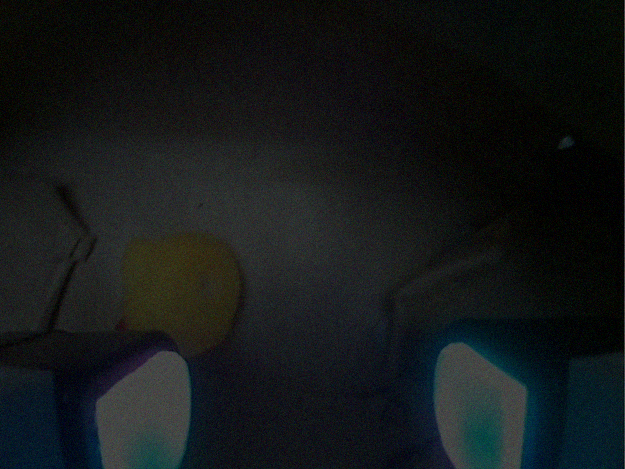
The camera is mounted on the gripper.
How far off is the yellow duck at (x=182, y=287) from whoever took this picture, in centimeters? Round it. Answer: 8 cm
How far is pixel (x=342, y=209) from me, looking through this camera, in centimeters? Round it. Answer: 10 cm
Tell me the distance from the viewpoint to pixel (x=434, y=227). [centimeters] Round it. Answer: 10 cm
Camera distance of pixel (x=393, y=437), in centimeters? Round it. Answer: 9 cm
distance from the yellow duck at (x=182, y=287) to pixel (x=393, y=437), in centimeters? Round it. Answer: 8 cm
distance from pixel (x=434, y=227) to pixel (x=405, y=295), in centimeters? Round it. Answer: 2 cm
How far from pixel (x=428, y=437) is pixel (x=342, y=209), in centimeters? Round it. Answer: 7 cm
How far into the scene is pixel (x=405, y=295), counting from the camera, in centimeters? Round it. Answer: 9 cm
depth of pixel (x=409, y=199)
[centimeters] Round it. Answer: 10 cm
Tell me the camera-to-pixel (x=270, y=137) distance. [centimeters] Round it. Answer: 10 cm
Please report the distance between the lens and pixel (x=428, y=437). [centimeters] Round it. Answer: 9 cm
